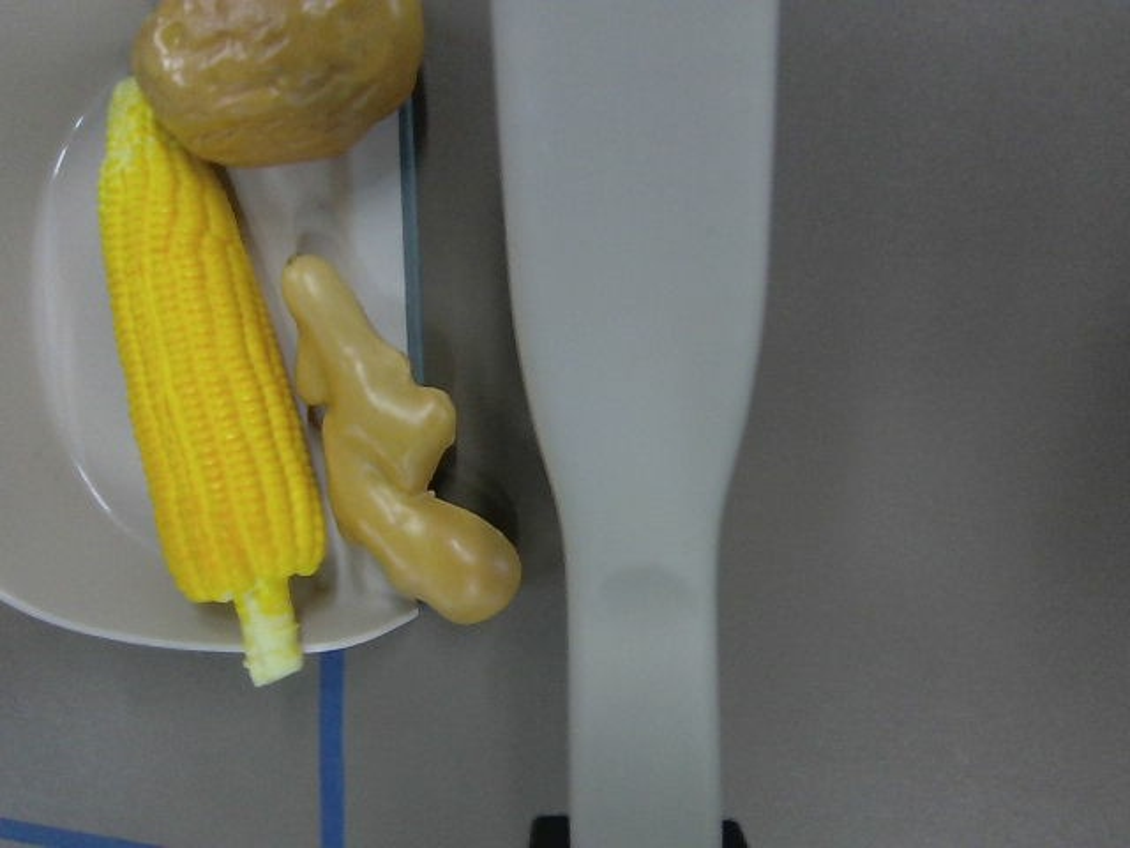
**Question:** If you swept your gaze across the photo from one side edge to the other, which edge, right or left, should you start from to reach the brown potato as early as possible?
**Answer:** left

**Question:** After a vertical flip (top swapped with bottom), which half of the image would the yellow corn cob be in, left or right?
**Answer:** left

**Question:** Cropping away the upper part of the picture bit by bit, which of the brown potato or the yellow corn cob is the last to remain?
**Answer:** the yellow corn cob

